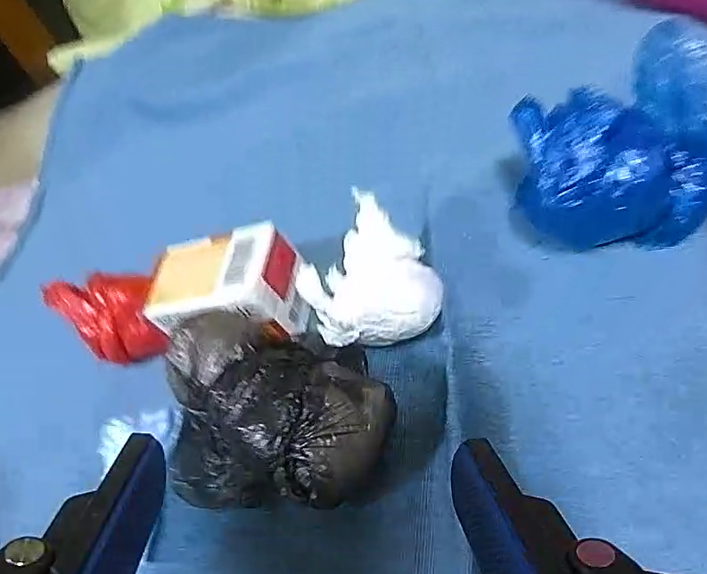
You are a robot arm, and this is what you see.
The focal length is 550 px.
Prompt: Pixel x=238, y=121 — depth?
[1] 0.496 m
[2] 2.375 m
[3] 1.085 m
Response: [1]

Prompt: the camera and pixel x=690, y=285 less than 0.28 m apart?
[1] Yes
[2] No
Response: [1]

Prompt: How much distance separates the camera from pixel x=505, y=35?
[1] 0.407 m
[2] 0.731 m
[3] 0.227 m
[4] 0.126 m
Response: [1]

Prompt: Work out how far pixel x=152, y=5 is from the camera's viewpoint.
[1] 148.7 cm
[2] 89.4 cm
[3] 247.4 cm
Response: [2]

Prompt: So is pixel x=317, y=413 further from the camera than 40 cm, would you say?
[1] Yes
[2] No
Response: [2]

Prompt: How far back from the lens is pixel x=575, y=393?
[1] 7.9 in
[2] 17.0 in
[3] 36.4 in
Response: [1]

